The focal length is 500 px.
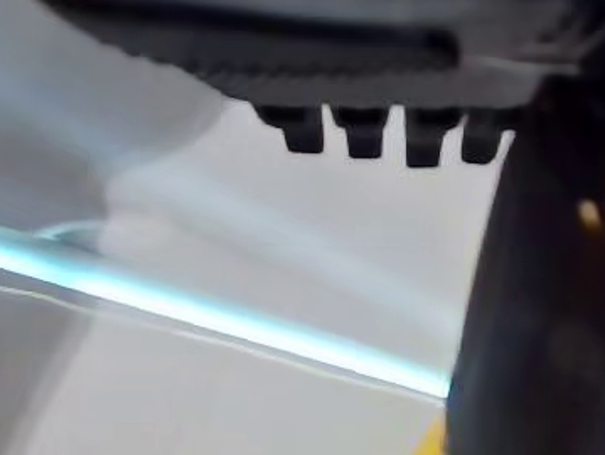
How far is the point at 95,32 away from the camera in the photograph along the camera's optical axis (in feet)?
0.20

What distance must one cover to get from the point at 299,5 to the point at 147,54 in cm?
2.0

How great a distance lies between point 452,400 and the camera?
0.06 metres

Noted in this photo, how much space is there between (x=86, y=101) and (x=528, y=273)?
18.2 centimetres

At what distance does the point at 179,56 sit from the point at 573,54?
0.142 ft

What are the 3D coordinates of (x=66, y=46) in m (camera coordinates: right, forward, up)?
(-0.077, 0.185, 0.060)

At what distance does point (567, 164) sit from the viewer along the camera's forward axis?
48 millimetres

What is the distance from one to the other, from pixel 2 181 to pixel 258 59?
0.17 m

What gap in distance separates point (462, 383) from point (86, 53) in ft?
0.57

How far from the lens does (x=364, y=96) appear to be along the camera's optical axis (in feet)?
0.21

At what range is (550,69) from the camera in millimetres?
51

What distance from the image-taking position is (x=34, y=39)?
182 millimetres

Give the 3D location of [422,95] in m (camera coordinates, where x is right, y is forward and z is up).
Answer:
(0.015, 0.062, 0.016)

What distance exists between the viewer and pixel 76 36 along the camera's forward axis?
0.18 metres

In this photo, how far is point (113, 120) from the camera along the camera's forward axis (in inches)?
7.88

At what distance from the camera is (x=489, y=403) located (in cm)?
5.5

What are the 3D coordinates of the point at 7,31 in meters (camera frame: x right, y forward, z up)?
(-0.093, 0.180, 0.062)

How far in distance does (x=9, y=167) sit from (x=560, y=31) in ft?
0.65
